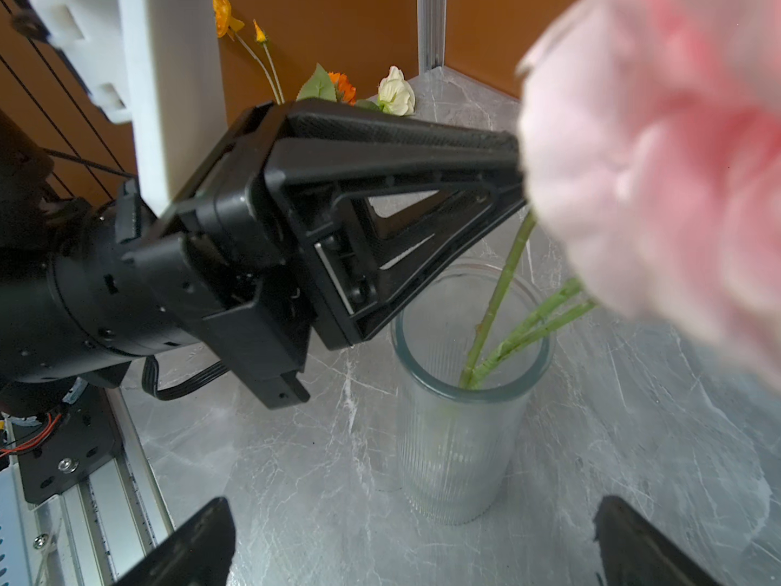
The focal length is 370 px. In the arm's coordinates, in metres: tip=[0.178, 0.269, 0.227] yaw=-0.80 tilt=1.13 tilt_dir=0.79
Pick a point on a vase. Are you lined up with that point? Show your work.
Vase: at (447, 415)
Spot straight below the gripper: (424, 576)
Error right in the image: about 0.013 m
Error up in the image: about 0.039 m
Image right, in the arm's axes = (cos(yaw), sin(yaw)) = (cos(-0.80), sin(-0.80)) = (0.697, -0.717)
Image up, in the arm's axes = (-sin(yaw), cos(yaw)) = (0.717, 0.697)
Move = error right * image right + error up * image up = 0.013 * (0.697, -0.717) + 0.039 * (0.717, 0.697) = (0.037, 0.018) m
New position = tip + move = (0.178, 0.269) + (0.037, 0.018) = (0.215, 0.287) m
Distance to move = sqrt(0.037^2 + 0.018^2) = 0.041 m
Lined up (within 0.02 m)? 0.041 >= 0.02, so no
